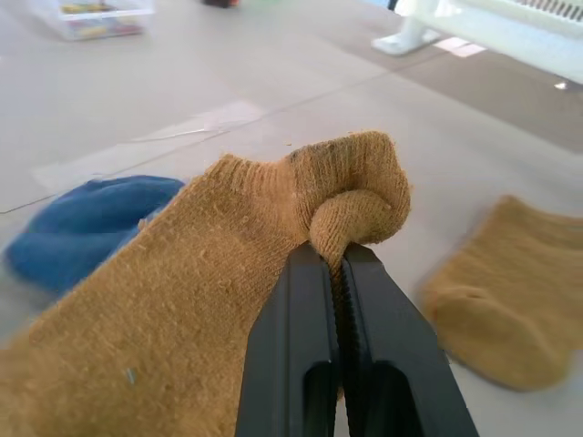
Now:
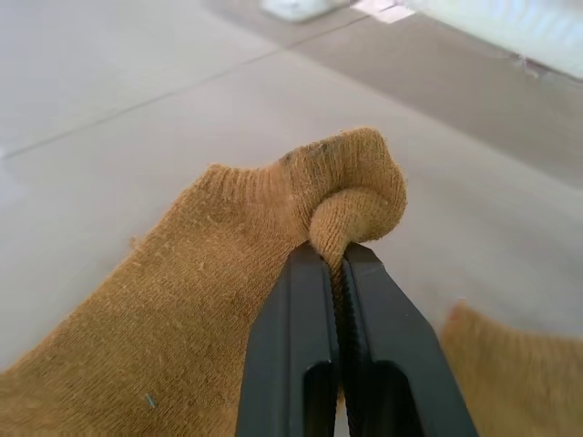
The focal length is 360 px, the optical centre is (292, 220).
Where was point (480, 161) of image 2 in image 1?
[524, 146]
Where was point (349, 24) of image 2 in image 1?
[432, 57]
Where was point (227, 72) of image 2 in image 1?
[356, 85]
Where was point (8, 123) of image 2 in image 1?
[255, 103]
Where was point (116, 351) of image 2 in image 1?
moved
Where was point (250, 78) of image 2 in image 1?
[371, 89]
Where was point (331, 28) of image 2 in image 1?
[419, 60]
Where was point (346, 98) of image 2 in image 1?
[432, 104]
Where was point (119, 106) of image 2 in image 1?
[303, 99]
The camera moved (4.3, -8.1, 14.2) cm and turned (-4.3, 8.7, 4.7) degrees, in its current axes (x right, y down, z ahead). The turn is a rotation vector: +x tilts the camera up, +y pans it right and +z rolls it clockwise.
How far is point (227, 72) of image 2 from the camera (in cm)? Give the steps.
In image 1: (356, 85)
Lens distortion: small
With the camera's turn undone = (356, 85) rotated by (4.3, -8.7, -4.7) degrees = (289, 53)
Shift in x = 289 - 227 = 62 px
Pixels from centre = 289 - 292 = -3 px
Depth = (focal length × move right - pixels from centre × move ahead) / shift = (360 × 4.3 - (-3) × 14.2) / 62 = (1548 - (-42.6)) / 62 = 1590.6 / 62 = 25.7 cm
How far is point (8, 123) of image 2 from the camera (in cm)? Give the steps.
In image 1: (255, 103)
Lens distortion: too large to triangulate
Depth ≈ 16.9 cm
